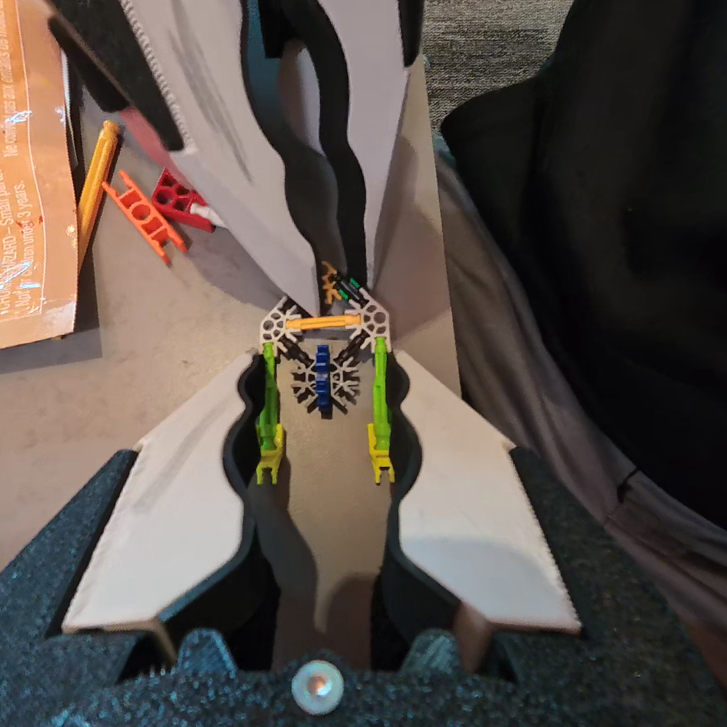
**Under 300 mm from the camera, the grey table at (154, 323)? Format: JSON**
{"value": true}

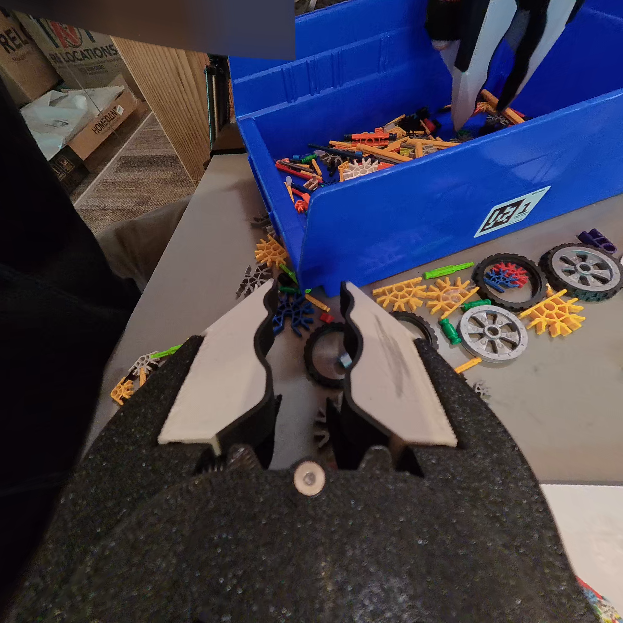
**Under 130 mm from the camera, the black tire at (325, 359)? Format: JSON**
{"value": false}

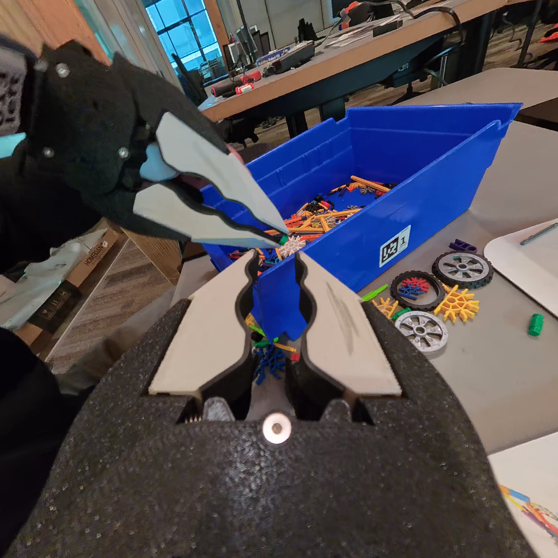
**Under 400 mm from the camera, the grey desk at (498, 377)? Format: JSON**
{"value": true}

